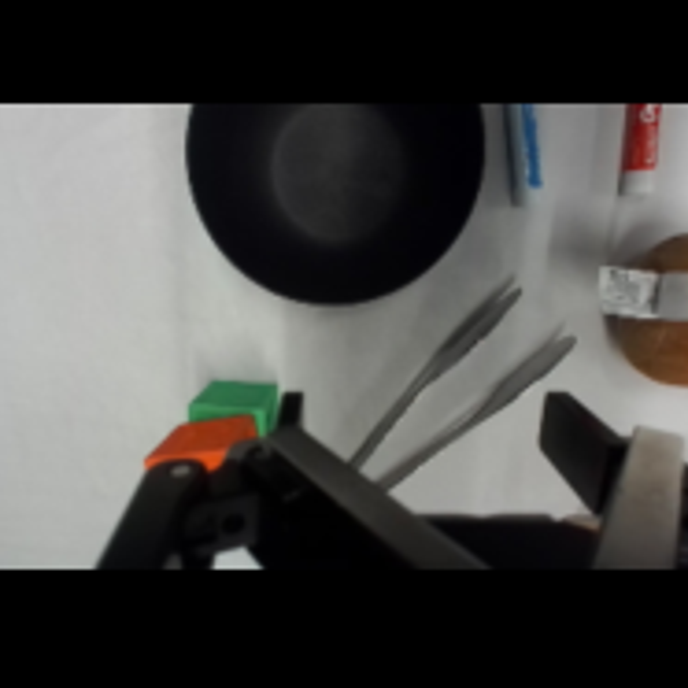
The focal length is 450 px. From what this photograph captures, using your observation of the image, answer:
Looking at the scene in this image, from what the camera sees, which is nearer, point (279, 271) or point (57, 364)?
point (279, 271)

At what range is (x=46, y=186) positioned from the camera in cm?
33.0

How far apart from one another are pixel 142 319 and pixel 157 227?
7.4 centimetres

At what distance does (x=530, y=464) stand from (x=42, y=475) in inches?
16.41

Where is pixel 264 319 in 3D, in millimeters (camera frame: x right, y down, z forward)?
(-62, -19, 346)

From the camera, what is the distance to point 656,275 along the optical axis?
25.2cm

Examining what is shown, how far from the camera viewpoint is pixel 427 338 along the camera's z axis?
342 millimetres

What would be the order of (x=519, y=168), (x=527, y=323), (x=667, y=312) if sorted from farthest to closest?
(x=527, y=323) > (x=519, y=168) > (x=667, y=312)

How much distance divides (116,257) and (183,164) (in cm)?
8.8

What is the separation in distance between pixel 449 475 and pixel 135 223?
31.6cm

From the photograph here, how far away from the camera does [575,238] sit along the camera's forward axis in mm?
319

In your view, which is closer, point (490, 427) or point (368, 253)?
point (368, 253)

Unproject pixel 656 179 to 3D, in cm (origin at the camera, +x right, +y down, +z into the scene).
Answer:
(21.2, -11.2, 30.8)

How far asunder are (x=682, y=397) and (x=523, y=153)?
22.1 cm

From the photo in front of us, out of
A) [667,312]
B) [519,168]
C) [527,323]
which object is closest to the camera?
[667,312]

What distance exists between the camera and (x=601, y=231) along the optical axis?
31.7cm

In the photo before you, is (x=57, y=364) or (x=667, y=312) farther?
(x=57, y=364)

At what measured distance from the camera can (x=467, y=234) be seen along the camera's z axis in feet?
1.058

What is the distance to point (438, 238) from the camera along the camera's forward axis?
27.7 centimetres

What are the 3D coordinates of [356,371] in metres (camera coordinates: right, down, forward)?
(0.010, 0.022, 0.352)

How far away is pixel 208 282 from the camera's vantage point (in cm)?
34.1

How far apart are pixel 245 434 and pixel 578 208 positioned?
0.907 feet

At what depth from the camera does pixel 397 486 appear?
0.372 meters
